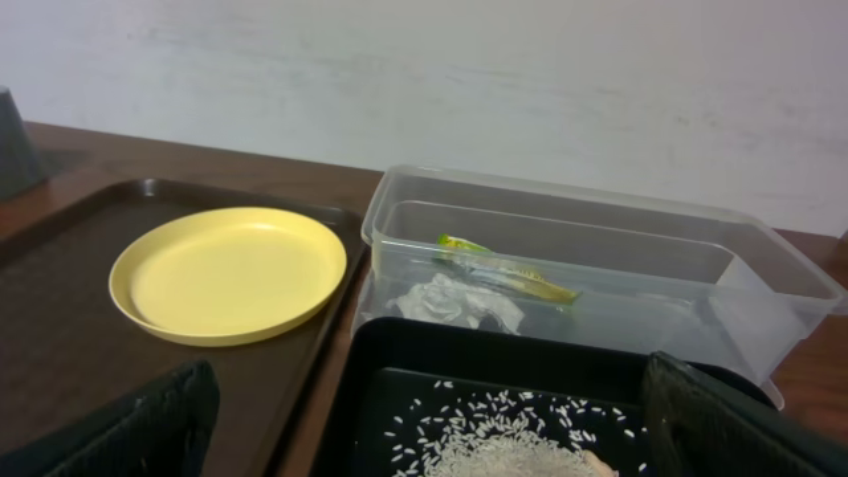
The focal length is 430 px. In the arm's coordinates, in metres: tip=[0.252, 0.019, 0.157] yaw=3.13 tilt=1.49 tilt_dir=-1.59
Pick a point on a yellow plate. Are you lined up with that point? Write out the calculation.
Yellow plate: at (228, 276)
Going straight down, the gripper lands: below the image
Error right in the image: about -0.157 m
Error up in the image: about 0.245 m
Image right, in the arm's axes = (cos(yaw), sin(yaw)) = (cos(3.13), sin(3.13)) = (-1.000, 0.012)
Image up, in the arm's axes = (-sin(yaw), cos(yaw)) = (-0.012, -1.000)
Move = error right * image right + error up * image up = -0.157 * (-1.000, 0.012) + 0.245 * (-0.012, -1.000) = (0.154, -0.247) m
Goal = tip + move = (0.252, 0.019) + (0.154, -0.247) = (0.406, -0.228) m
Distance to move = sqrt(0.154^2 + (-0.247)^2) = 0.291 m
Lined up (within 0.02 m)? 0.291 >= 0.02, so no
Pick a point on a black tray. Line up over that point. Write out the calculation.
Black tray: at (81, 357)
Going straight down, the gripper lands: below the image
Error right in the image: about -0.220 m
Error up in the image: about 0.147 m
Image right, in the arm's axes = (cos(yaw), sin(yaw)) = (cos(3.13), sin(3.13)) = (-1.000, 0.012)
Image up, in the arm's axes = (-sin(yaw), cos(yaw)) = (-0.012, -1.000)
Move = error right * image right + error up * image up = -0.220 * (-1.000, 0.012) + 0.147 * (-0.012, -1.000) = (0.218, -0.150) m
Goal = tip + move = (0.252, 0.019) + (0.218, -0.150) = (0.470, -0.131) m
Distance to move = sqrt(0.218^2 + (-0.150)^2) = 0.265 m
Lined up to begin with (within 0.02 m)? 0.265 >= 0.02, so no
